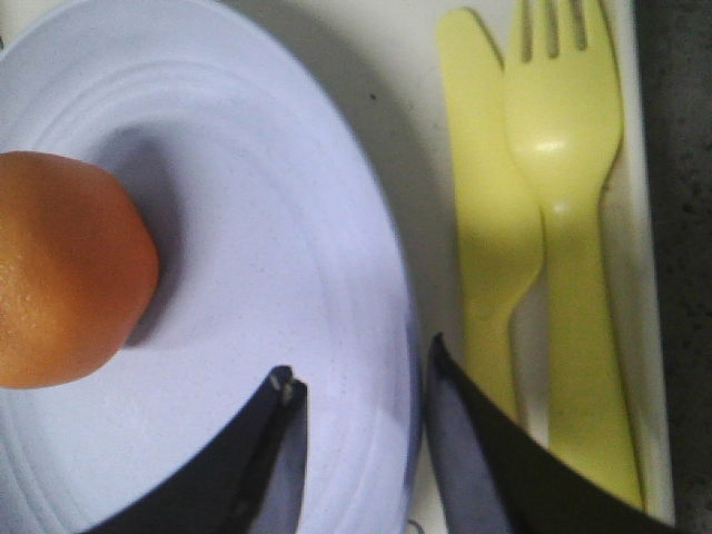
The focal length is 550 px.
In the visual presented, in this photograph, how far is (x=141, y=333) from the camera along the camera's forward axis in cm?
19.8

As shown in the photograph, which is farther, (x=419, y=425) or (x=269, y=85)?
(x=269, y=85)

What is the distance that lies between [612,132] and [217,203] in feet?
0.385

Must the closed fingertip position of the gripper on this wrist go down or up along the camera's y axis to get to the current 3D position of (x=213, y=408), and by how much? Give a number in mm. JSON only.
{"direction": "down", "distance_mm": 20}

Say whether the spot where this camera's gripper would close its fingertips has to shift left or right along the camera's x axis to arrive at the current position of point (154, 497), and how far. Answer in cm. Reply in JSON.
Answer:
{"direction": "left", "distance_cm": 2.8}

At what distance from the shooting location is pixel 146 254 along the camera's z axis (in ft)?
0.576

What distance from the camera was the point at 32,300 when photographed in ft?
0.481

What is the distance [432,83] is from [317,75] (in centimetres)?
3.7

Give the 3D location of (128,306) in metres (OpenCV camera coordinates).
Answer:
(-0.069, 0.016, 0.169)

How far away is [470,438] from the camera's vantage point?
0.314ft

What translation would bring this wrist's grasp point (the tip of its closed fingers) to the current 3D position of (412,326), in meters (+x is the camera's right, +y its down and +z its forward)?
(0.012, -0.014, 0.020)

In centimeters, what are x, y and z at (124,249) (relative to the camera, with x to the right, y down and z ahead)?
(-6.8, -0.1, 16.4)

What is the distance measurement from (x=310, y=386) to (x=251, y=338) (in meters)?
0.026

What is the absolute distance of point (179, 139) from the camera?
7.36 inches

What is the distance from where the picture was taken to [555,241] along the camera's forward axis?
0.129m

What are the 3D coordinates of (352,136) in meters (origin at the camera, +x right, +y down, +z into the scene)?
(0.000, -0.031, 0.144)

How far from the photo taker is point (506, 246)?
5.30 inches

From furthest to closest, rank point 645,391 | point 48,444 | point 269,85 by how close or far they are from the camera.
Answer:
1. point 48,444
2. point 269,85
3. point 645,391

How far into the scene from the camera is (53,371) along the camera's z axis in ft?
0.530

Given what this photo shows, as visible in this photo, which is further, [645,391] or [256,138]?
[256,138]

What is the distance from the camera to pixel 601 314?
4.89 inches

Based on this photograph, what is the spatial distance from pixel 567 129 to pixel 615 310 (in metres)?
0.042

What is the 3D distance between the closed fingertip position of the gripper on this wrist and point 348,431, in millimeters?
45

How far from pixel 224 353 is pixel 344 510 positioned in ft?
0.202

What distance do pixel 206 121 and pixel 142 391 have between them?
0.324ft

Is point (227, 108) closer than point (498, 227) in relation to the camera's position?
No

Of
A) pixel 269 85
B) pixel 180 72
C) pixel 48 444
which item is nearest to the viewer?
pixel 269 85
